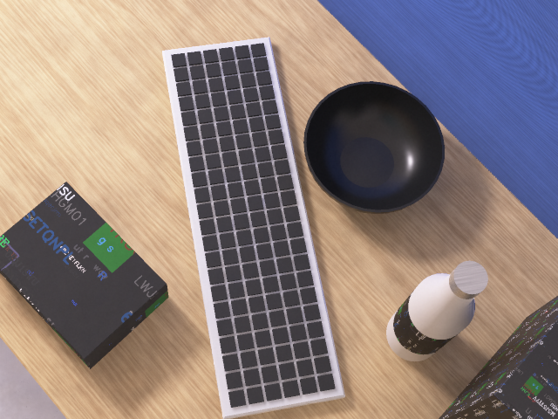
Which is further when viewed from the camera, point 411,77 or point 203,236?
point 411,77

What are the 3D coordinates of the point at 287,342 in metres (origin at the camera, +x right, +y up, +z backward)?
(0.009, -0.142, -0.983)

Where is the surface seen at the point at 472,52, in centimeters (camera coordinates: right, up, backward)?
(25.6, 20.7, -122.0)

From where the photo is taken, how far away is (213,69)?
108.3 cm

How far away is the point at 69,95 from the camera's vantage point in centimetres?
107.6

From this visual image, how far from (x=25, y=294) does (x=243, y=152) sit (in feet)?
0.944

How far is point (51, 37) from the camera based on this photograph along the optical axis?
1.100 meters

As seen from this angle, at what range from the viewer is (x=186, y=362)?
982 mm

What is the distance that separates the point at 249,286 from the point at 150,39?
331 millimetres

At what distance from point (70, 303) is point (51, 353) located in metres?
0.073

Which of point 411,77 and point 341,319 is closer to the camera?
point 341,319

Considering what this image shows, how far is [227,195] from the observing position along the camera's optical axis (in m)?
1.035

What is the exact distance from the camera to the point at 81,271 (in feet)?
3.114

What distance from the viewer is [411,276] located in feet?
3.393

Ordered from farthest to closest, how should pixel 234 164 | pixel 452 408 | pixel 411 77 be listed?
pixel 411 77 → pixel 234 164 → pixel 452 408

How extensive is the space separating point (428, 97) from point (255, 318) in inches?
21.68

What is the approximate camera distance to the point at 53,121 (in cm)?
106.3

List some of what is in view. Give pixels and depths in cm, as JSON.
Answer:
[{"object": "bottle", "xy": [436, 312], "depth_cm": 85.2}, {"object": "box", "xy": [79, 274], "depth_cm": 94.8}]
